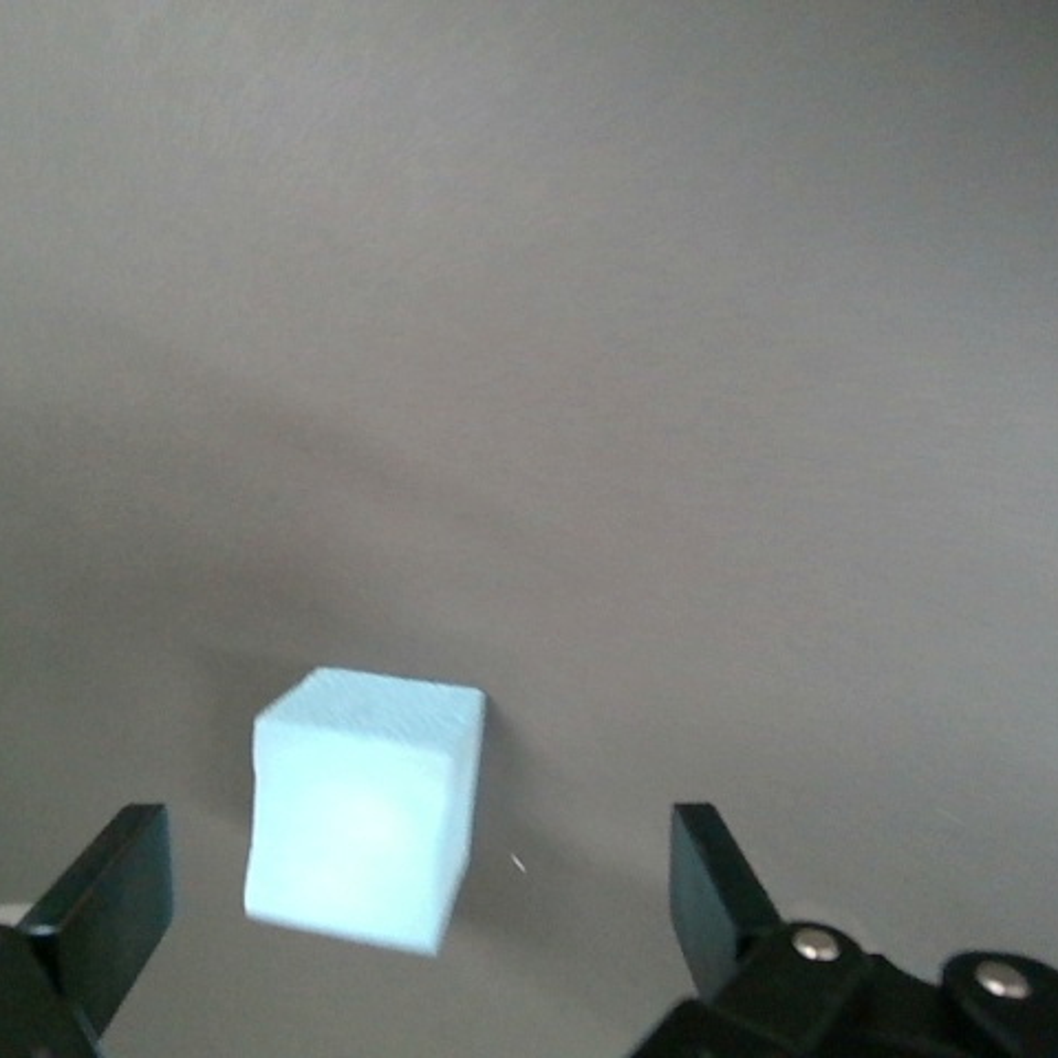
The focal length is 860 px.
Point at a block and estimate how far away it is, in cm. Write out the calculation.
Location: (364, 807)
Edges: (343, 938), (376, 675)
Span in pixels = sqrt((376 - 343)^2 + (938 - 675)^2) = 265 px
Physical span: about 8.2 cm
Depth = focal length * physical span / span in pixels = 860 * 8.2 / 265 = 26.6 cm
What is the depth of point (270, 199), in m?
0.286
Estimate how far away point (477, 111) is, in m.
0.272
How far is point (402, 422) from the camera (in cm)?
28.9
